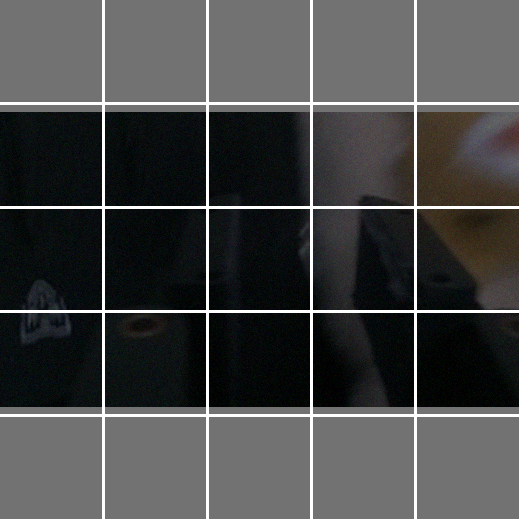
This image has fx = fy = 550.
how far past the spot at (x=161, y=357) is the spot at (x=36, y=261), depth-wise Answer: About 8.5 centimeters.
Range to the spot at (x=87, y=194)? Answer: About 15.8 centimeters.
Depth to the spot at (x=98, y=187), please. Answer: About 15.9 centimeters.
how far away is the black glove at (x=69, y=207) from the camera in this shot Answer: About 15.7 centimeters.
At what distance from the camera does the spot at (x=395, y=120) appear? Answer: About 16.8 centimeters.
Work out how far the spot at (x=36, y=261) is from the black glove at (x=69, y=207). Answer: About 1.8 centimeters.
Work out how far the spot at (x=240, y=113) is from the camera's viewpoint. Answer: About 16.6 centimeters.
